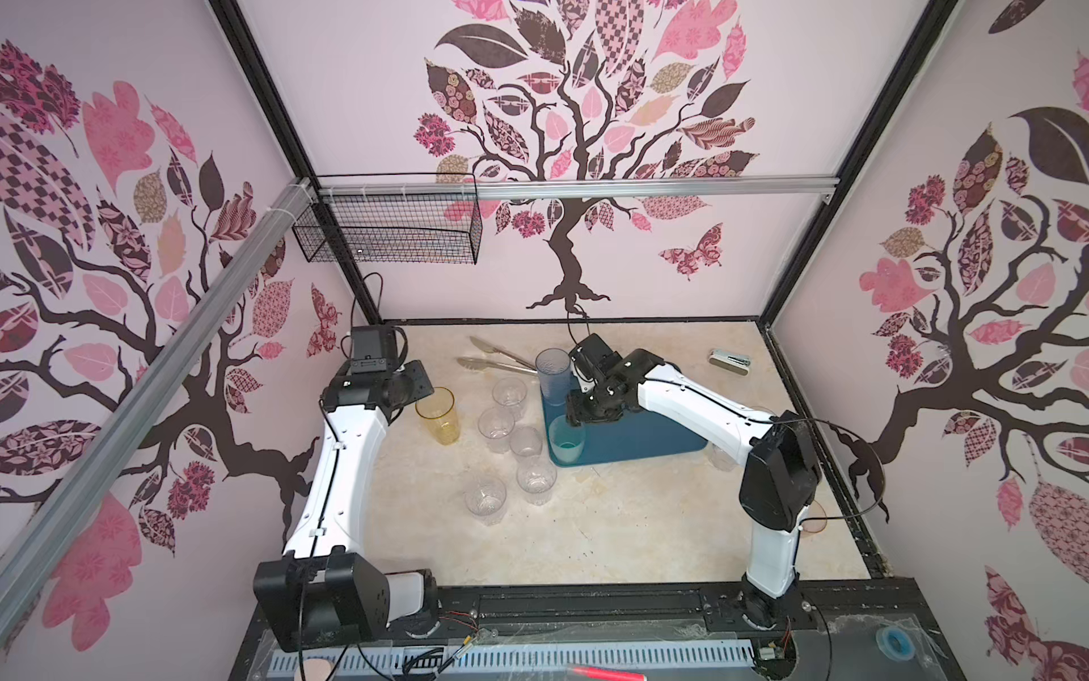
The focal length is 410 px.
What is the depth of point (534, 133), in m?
0.86
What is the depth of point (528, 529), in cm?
86.2
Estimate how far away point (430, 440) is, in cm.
97.6
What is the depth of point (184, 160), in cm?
62.5
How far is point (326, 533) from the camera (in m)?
0.41
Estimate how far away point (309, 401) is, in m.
0.52
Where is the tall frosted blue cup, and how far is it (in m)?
(553, 364), 1.012 m
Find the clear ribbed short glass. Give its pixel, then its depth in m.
(485, 497), 0.886 m
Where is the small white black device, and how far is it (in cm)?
(739, 364), 110.9 cm
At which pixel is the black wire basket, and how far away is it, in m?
(437, 229), 0.817 m
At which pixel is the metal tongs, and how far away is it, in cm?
(502, 359), 113.7 cm
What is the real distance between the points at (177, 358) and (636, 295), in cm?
103.6
